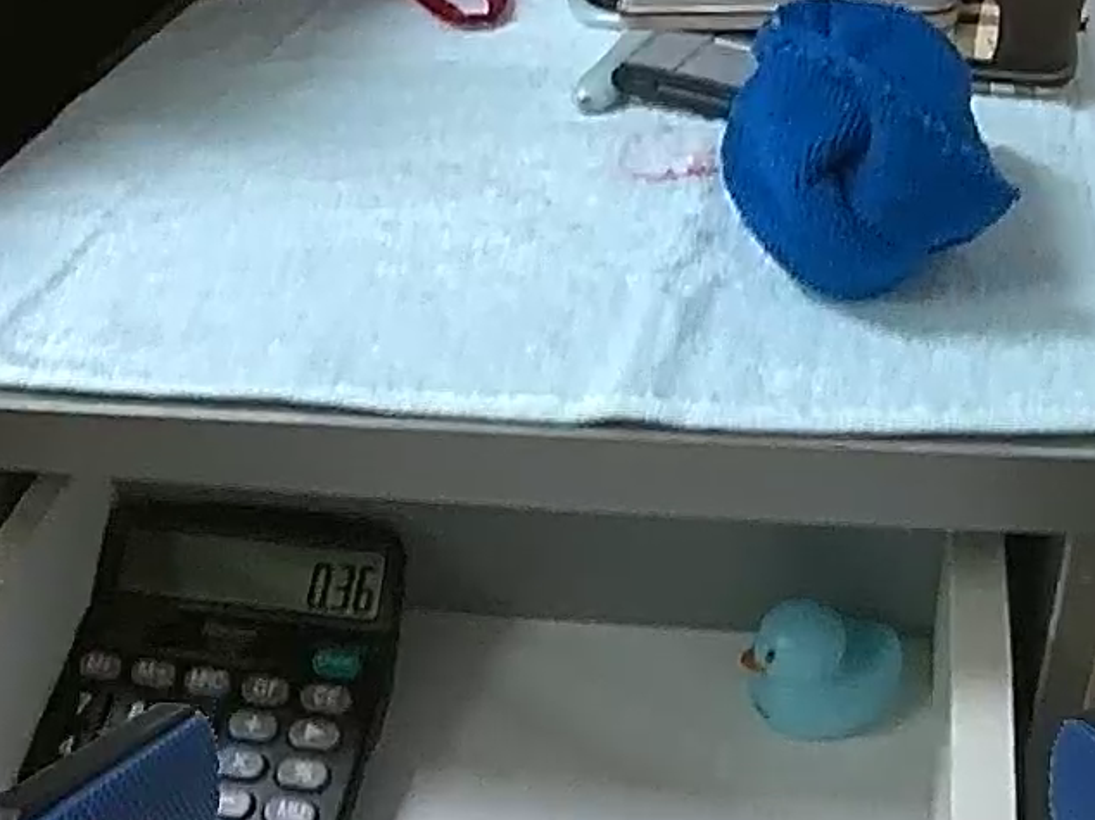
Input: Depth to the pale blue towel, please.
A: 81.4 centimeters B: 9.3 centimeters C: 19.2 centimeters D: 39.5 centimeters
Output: D
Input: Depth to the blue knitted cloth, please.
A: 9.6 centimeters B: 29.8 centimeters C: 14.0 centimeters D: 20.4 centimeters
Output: B
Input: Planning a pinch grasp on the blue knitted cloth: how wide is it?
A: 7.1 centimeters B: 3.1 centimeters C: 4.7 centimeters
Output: A
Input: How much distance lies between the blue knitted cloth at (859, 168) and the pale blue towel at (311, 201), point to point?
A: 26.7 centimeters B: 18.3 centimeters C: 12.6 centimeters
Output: B
